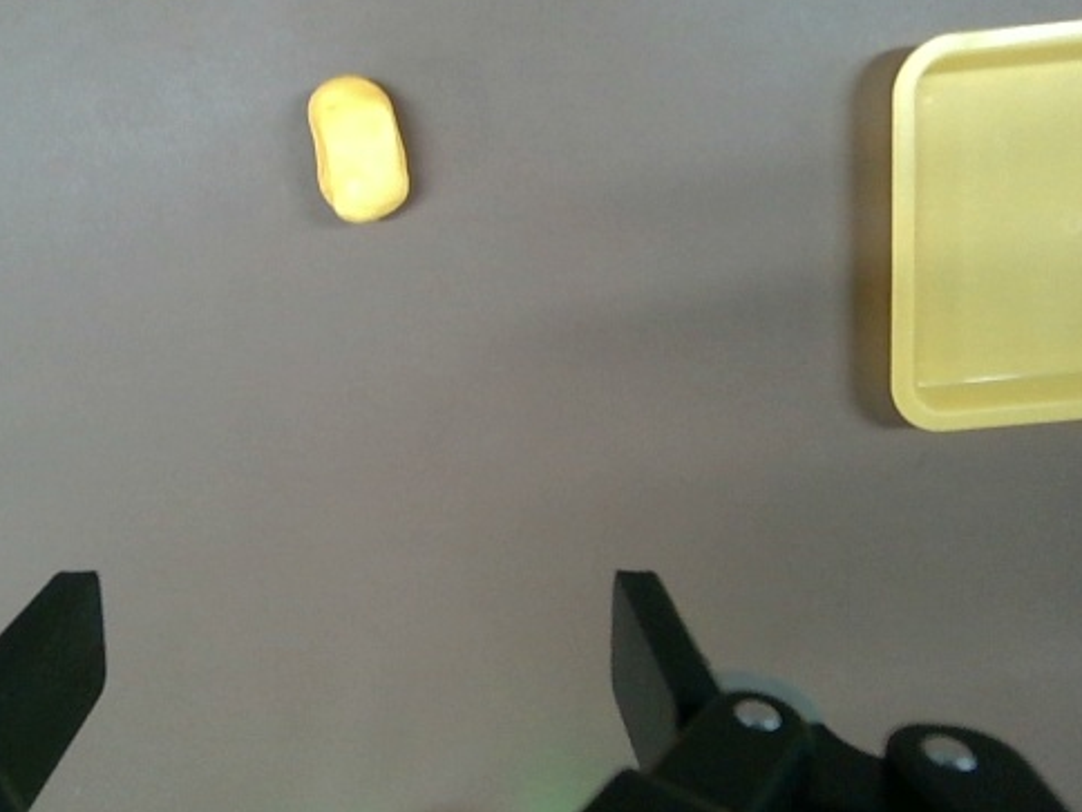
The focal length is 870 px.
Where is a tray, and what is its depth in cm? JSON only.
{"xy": [1004, 112], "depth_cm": 56.8}
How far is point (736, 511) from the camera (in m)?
0.619
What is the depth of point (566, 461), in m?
0.615
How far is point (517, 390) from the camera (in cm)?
60.7
